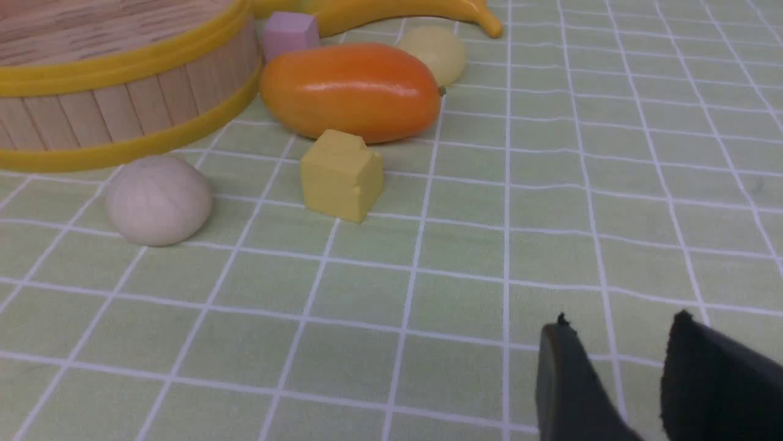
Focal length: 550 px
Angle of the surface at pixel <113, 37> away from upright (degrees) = 85 deg
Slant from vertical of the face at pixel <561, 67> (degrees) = 90 deg
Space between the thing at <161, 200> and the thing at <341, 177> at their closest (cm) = 4.8 cm
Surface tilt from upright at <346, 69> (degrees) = 67 deg
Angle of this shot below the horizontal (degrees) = 43 deg
